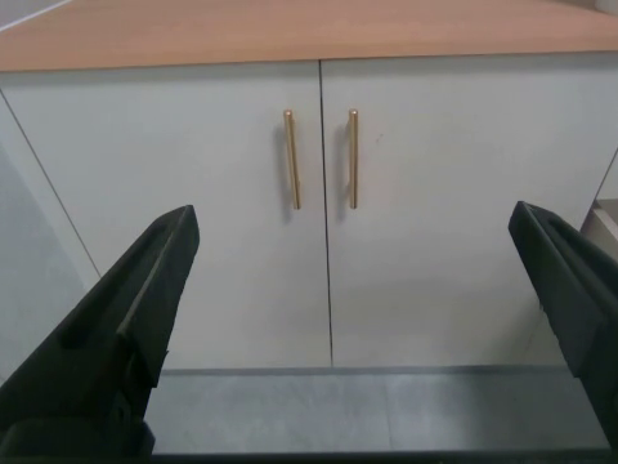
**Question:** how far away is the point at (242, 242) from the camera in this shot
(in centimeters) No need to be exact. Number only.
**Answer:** 66

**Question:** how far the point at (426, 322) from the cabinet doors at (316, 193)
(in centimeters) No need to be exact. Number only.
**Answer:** 36

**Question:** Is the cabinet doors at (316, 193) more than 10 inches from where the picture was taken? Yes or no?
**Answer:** yes

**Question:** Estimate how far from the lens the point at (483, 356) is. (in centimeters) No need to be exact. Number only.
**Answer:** 84

